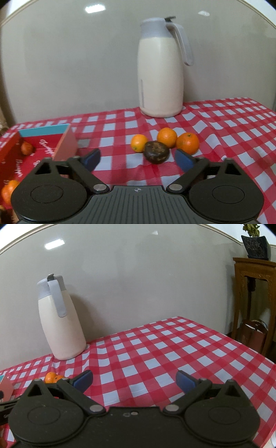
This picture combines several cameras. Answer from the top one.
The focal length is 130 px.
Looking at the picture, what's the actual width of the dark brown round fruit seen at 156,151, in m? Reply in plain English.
Edge to edge, the dark brown round fruit seen at 156,151 spans 0.042 m.
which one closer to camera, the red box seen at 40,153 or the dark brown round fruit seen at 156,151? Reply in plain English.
Between the dark brown round fruit seen at 156,151 and the red box seen at 40,153, the nearer to the camera turns out to be the dark brown round fruit.
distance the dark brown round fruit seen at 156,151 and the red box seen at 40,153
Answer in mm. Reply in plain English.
The dark brown round fruit seen at 156,151 and the red box seen at 40,153 sit about 258 mm from each other.
